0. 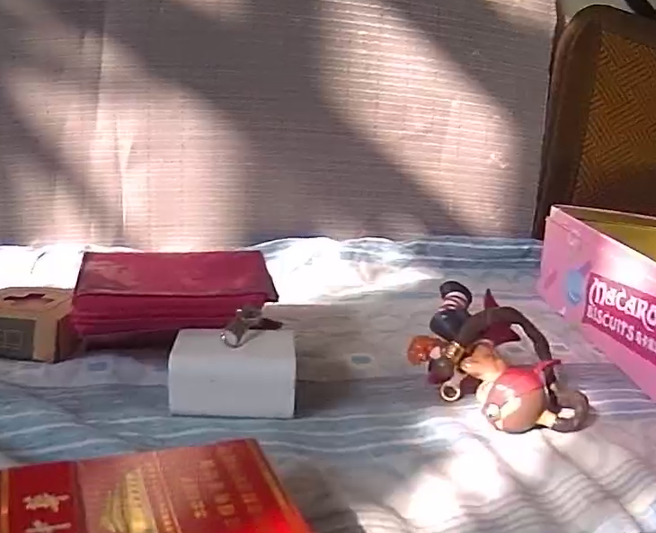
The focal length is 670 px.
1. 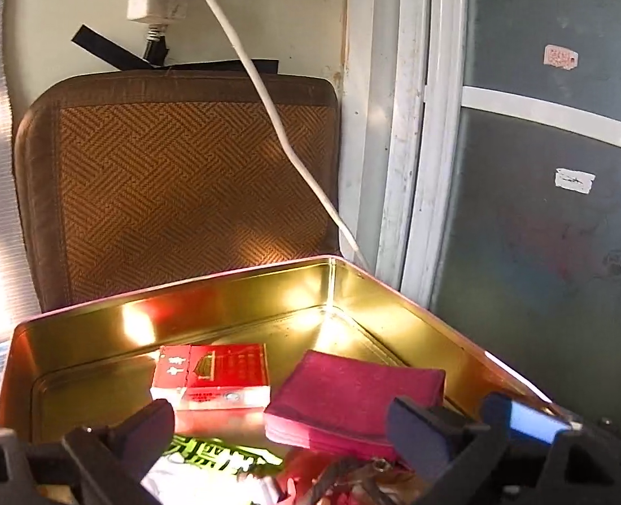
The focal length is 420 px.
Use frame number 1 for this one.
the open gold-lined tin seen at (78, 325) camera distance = 30 cm
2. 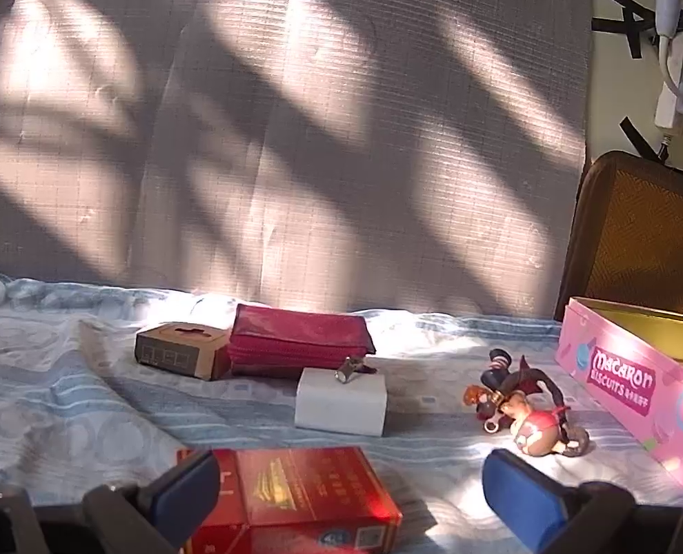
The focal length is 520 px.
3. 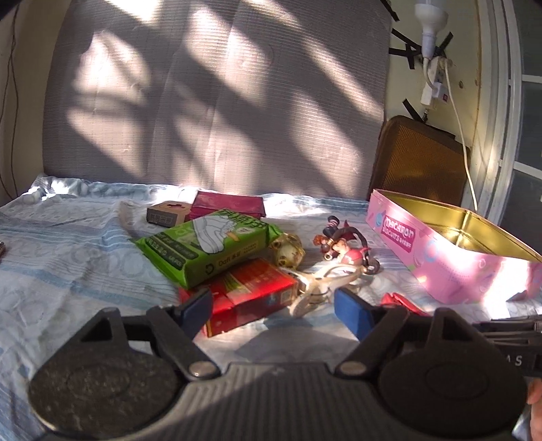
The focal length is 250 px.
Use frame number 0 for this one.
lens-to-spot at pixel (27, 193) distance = 46 cm
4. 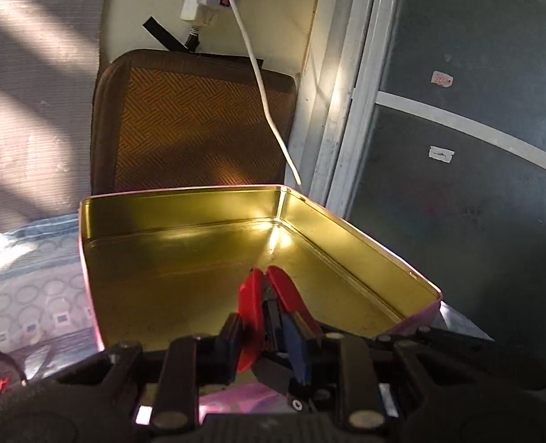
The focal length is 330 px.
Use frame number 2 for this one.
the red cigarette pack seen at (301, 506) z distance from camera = 19 cm
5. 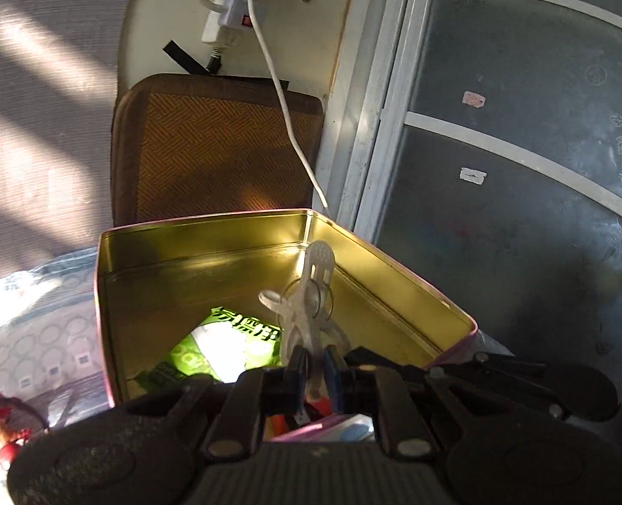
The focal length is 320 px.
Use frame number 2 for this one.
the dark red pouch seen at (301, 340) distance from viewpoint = 34 cm
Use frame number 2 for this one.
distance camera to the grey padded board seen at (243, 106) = 49 cm
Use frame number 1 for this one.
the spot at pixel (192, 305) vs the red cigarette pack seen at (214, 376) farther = the spot at pixel (192, 305)
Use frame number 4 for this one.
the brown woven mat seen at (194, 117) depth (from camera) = 46 cm
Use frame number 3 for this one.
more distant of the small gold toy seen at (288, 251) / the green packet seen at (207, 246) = the small gold toy
